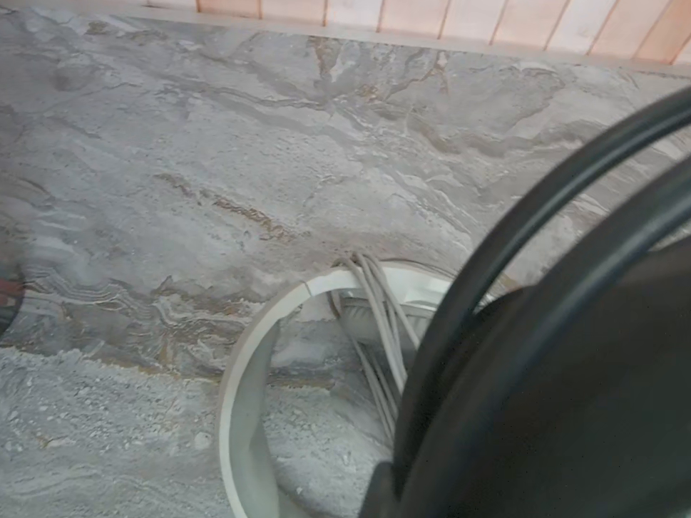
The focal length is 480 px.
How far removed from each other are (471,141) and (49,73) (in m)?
0.393

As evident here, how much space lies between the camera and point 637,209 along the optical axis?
0.181 feet

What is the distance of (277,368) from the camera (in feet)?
1.199

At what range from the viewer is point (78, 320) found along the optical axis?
368 millimetres

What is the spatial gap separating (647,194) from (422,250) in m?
0.364

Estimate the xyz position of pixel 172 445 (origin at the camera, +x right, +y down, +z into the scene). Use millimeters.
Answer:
(-107, 110, 340)

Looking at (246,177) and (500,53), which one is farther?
(500,53)

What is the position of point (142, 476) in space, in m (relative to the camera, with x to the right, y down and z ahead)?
(-0.122, 0.124, 0.332)

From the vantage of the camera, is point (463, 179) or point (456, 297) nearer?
point (456, 297)

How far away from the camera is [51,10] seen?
1.595 ft

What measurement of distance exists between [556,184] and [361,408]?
0.307m

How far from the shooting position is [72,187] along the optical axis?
411 millimetres

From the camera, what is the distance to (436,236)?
42.4cm

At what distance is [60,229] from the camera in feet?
1.297

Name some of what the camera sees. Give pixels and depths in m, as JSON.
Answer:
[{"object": "white headset", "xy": [244, 401], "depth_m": 0.290}]

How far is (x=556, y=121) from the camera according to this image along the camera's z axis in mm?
502

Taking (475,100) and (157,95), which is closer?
(157,95)

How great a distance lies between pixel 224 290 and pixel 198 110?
171mm
